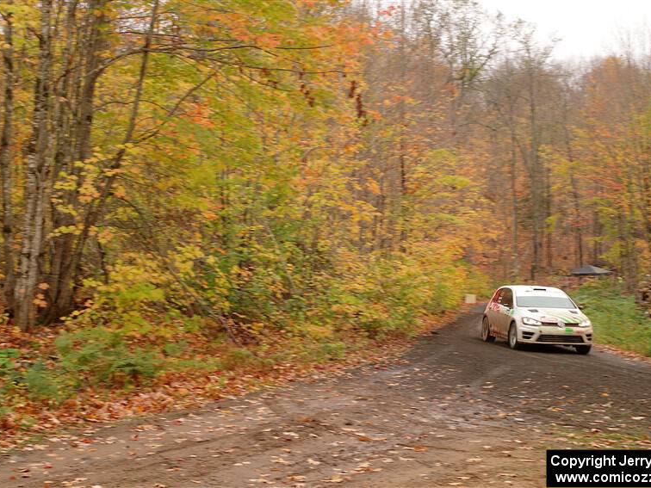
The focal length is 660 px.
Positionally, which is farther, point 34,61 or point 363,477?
point 34,61

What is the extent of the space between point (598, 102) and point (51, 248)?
39660 millimetres

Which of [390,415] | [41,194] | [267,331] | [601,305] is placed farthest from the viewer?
[601,305]

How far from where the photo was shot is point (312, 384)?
485 inches

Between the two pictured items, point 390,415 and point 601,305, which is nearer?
point 390,415

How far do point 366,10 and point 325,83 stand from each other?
1449 centimetres

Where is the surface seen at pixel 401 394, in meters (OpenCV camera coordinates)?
(1.29, 2.55, 11.05)

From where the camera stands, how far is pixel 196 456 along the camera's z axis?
23.8 feet

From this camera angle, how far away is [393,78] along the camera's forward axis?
87.2 feet

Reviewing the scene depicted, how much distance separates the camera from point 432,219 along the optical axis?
26.3 meters

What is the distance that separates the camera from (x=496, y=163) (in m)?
55.6

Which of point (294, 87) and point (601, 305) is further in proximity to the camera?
point (601, 305)

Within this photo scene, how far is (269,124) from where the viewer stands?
17379 mm

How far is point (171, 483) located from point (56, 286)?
828 centimetres

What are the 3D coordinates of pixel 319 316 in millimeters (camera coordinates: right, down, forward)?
(-167, 1893, 17148)

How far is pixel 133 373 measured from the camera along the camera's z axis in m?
11.0

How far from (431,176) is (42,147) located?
673 inches

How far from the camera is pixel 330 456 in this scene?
723 centimetres

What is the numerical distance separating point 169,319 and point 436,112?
60.8 feet

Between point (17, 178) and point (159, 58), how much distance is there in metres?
5.36

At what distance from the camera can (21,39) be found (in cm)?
1276

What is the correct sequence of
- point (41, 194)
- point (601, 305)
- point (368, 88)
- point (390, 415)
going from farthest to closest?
point (601, 305), point (368, 88), point (41, 194), point (390, 415)

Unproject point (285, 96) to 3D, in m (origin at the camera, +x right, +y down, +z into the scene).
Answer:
(-0.79, -2.91, 12.99)
